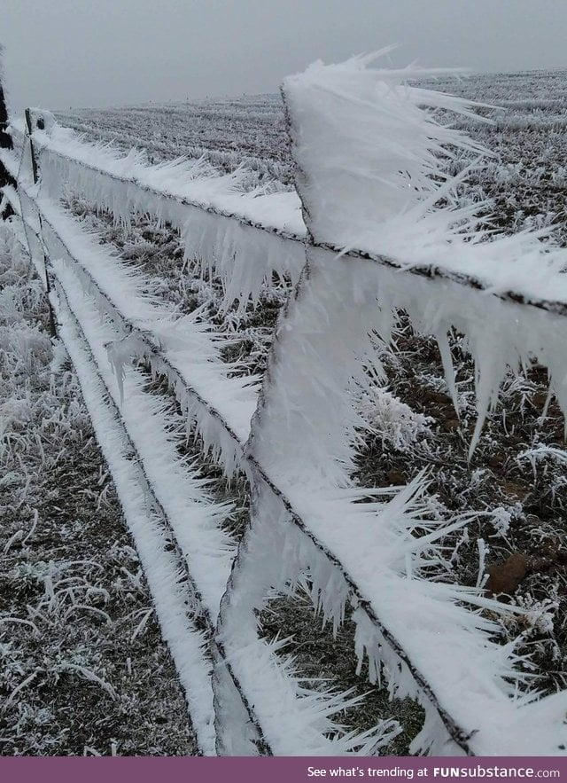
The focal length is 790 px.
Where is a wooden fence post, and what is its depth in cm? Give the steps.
Position in the image: (39, 219)
Edges: (27, 109), (53, 336)
Apparent span = √((53 - 27)² + (336 - 109)²) = 228 px
Physical span ≈ 110.2 cm
Distance from the camera = focal length × physical span / apparent span = 790 × 110.2 / 228 = 381.8 cm
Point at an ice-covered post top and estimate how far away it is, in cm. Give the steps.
Position in the image: (367, 144)
Edges: (333, 244), (383, 50)
Apparent span = √((383 - 333)² + (244 - 50)²) = 200 px
Physical span ≈ 26.9 cm
Distance from the camera = focal length × physical span / apparent span = 790 × 26.9 / 200 = 106.3 cm
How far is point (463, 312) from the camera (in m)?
0.95
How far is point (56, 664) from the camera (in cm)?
202.1
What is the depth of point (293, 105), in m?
1.06
